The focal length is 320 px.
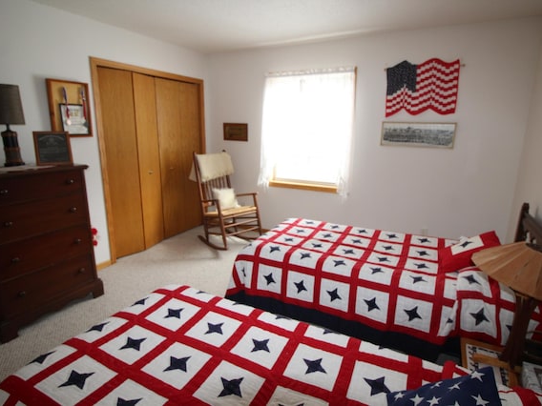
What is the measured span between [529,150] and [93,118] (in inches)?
159

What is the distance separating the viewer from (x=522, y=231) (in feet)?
7.94

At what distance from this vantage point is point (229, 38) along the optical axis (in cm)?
361

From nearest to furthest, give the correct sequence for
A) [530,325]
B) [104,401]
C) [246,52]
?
1. [104,401]
2. [530,325]
3. [246,52]

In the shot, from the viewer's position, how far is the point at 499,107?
3.05 metres

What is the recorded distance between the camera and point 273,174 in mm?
4414

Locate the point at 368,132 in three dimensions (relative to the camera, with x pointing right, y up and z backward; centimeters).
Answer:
(111, 80, -363)

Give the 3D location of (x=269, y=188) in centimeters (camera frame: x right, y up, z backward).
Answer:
(-2, 20, -441)

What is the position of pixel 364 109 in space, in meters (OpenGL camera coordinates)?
(1.05, 1.06, -3.61)

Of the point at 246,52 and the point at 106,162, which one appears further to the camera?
the point at 246,52

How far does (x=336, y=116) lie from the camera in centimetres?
379

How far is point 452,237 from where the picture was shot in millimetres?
3467

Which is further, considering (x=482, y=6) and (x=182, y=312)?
(x=482, y=6)

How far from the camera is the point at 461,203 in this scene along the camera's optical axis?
3350 millimetres

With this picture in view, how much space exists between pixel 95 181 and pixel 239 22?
212 centimetres

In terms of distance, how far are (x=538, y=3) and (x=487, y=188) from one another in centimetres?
159

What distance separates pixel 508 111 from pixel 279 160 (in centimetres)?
250

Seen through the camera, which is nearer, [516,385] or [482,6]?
[516,385]

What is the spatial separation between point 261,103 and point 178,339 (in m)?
3.39

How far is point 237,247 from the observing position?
3.99 meters

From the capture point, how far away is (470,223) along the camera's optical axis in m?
3.35

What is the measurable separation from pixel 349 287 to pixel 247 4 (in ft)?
7.64

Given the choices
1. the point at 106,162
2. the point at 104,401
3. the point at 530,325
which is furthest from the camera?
the point at 106,162
